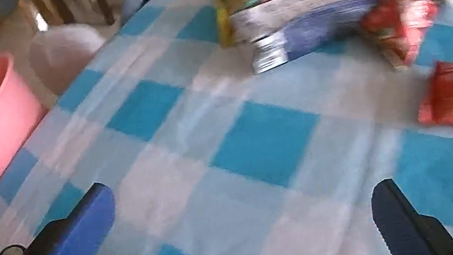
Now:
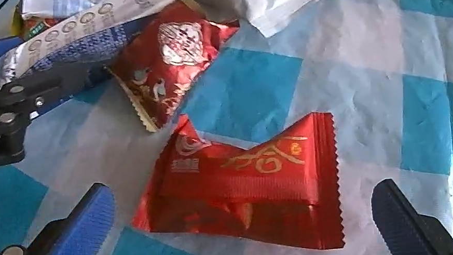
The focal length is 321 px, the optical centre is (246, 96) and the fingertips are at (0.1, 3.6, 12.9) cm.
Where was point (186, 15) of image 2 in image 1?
out of view
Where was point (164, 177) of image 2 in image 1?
[436, 86]
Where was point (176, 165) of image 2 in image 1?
[447, 77]
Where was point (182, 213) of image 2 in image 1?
out of view
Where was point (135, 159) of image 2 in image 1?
[398, 85]
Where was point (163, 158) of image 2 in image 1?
[432, 76]
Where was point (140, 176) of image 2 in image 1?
[410, 92]
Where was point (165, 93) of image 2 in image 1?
[407, 44]
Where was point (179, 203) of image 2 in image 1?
[451, 100]
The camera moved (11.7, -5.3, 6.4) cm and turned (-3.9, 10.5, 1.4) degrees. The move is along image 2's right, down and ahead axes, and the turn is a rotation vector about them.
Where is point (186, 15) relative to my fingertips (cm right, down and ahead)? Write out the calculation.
Same point in image 1: out of view, so can't triangulate
Depth ≈ 16.4 cm
Right of the camera ≈ -3.2 cm
Down from the camera ≈ -4.3 cm
From the fingertips = (right, down, depth) − fingertips = (-3.2, -4.3, 16.4) − (0.1, 3.6, 12.9) = (-3.3, -7.9, 3.5) cm
Would closing now pinch that exact spot? no
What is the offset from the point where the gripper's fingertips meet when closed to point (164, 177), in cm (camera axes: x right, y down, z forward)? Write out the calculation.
Same point in image 1: (436, 86)
Lens distortion: too large to triangulate
Depth ≈ 12.3 cm
Right of the camera ≈ -3.3 cm
Down from the camera ≈ 3.2 cm
From the fingertips = (right, down, depth) − fingertips = (-3.3, 3.2, 12.3) − (0.1, 3.6, 12.9) = (-3.4, -0.4, -0.6) cm
Would closing now pinch that exact spot? maybe
